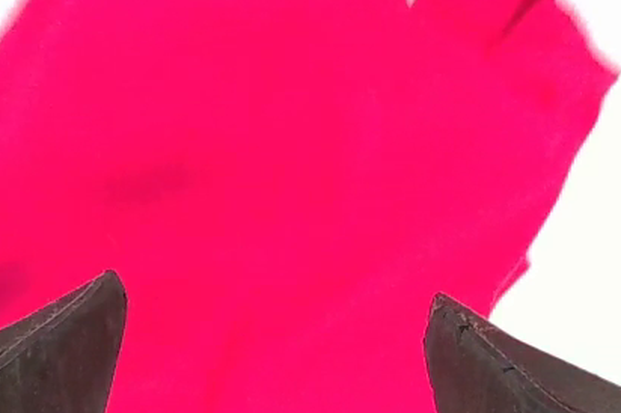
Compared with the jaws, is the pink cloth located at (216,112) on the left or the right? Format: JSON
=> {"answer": "left"}
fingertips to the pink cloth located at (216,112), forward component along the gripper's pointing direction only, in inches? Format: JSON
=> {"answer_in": 3.7}
